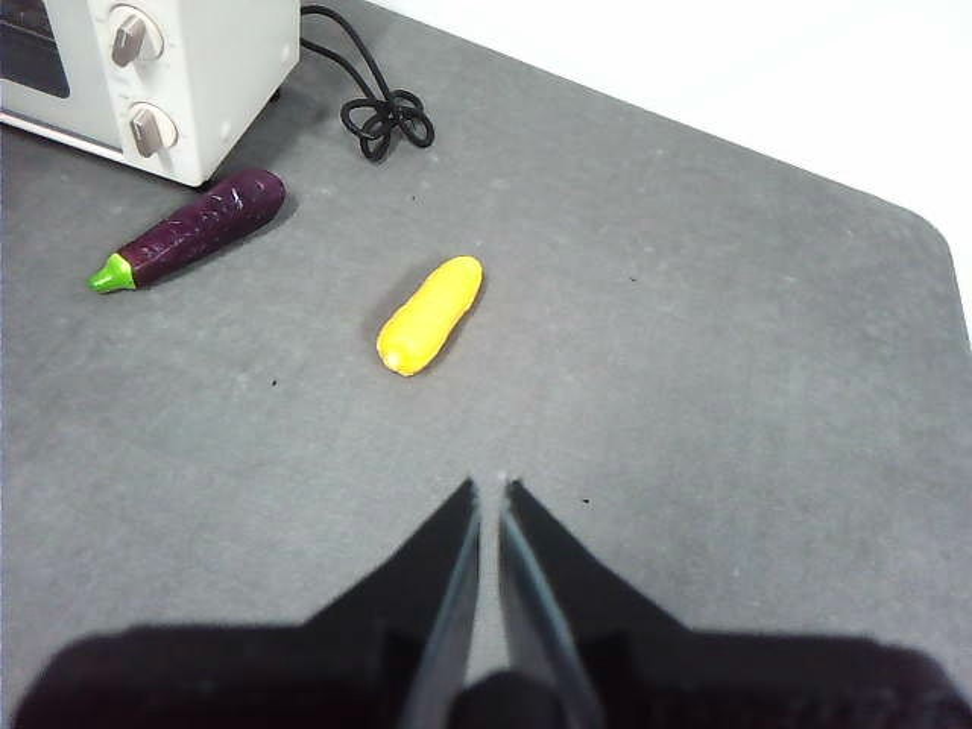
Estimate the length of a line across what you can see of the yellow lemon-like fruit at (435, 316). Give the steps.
Real size ≈ 4.1 cm
Opposite edges: (411, 294), (451, 330)
Size in pixels = √((451 - 411)² + (330 - 294)²) = 54 px
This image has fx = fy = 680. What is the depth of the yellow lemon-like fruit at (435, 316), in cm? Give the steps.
Distance from the camera = focal length × real size / size in pixels = 680 × 4.1 / 54 = 51.6 cm
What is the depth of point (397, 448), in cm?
49.4
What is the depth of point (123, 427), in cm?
45.4
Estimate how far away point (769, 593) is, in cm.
50.5
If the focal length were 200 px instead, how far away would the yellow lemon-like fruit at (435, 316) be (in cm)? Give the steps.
Distance from the camera = focal length × real size / size in pixels = 200 × 4.1 / 54 = 15.2 cm
